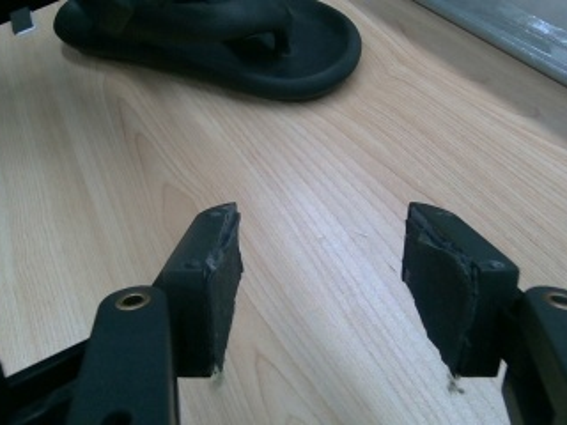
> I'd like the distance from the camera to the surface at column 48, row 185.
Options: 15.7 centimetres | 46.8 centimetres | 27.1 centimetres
27.1 centimetres
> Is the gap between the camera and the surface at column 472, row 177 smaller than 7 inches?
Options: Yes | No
No
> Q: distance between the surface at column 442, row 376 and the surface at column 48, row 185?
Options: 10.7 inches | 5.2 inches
10.7 inches
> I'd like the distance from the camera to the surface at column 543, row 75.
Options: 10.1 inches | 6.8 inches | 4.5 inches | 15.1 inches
10.1 inches
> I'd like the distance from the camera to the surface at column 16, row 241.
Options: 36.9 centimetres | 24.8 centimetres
24.8 centimetres
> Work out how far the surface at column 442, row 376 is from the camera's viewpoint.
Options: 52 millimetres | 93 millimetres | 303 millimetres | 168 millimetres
168 millimetres
